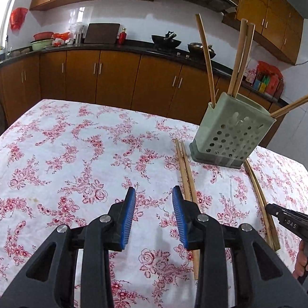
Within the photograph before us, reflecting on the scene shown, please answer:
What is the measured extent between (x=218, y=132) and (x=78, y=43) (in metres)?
1.997

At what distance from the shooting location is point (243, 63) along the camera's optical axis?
13.1 cm

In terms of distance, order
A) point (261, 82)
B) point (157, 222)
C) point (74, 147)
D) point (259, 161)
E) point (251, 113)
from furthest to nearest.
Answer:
1. point (261, 82)
2. point (259, 161)
3. point (74, 147)
4. point (251, 113)
5. point (157, 222)

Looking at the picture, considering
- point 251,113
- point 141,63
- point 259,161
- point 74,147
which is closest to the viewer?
point 251,113

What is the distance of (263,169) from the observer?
0.328 metres

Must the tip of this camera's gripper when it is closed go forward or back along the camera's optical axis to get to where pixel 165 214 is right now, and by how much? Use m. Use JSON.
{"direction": "forward", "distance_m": 0.053}

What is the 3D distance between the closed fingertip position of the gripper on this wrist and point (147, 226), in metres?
0.065

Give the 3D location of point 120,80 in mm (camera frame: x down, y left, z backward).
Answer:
(-691, 314, -1232)

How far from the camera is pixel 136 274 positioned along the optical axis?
115 millimetres

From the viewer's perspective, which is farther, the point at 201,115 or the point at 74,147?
the point at 201,115

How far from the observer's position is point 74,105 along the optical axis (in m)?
0.333

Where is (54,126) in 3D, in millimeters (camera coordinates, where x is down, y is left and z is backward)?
(-60, 214, -258)

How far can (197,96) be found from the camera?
1322mm

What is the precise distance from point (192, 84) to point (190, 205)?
138.6cm

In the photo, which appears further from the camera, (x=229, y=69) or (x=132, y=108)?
(x=229, y=69)

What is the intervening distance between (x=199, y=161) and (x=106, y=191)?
0.184 meters

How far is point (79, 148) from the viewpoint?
0.762ft

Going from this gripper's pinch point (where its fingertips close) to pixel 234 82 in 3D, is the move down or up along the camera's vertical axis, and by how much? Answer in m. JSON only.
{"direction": "up", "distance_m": 0.134}

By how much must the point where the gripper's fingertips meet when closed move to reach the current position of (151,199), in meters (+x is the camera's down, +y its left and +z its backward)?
(0.028, 0.003, -0.066)

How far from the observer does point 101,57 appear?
1.064 meters

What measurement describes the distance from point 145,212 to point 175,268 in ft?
0.273

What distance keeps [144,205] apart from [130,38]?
6.231 ft

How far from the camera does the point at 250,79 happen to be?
1.506 metres

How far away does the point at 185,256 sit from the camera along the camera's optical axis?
141mm

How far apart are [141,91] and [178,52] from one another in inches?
22.27

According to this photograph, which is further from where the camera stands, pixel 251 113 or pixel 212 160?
pixel 212 160

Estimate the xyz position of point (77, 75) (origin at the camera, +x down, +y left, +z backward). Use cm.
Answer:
(-78.3, 76.5, -115.9)
